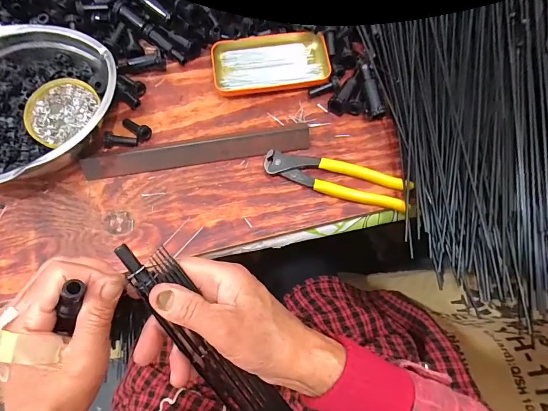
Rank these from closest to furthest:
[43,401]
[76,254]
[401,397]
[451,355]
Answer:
1. [43,401]
2. [401,397]
3. [76,254]
4. [451,355]

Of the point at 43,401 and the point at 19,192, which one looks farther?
the point at 19,192

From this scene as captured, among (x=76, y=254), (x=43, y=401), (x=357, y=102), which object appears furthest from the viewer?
(x=357, y=102)

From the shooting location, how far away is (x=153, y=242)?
38.5 centimetres

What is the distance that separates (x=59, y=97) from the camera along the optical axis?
0.402 m

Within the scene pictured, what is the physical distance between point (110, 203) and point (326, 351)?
291 millimetres

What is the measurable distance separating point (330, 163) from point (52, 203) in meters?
0.327

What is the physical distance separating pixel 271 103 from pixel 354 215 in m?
0.175

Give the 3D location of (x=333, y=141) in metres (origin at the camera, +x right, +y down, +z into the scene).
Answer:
(0.071, -0.077, 0.430)

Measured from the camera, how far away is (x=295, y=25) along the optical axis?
45.5cm

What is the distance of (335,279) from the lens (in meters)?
0.595

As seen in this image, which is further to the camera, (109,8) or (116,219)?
(109,8)

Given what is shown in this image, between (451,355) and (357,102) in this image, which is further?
(451,355)

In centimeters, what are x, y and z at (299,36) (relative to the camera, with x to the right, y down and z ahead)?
(3.3, -22.0, 46.2)

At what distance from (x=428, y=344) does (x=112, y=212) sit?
1.463 ft

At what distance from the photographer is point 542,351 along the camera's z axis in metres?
0.620

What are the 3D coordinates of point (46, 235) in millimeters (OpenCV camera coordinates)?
(-259, 34, 385)

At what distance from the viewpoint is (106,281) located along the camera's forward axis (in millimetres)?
236

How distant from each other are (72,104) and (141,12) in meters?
0.163

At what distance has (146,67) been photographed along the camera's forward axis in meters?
0.466

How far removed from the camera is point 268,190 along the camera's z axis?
407 mm

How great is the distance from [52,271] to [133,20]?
37.3 centimetres

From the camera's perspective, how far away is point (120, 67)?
450 millimetres
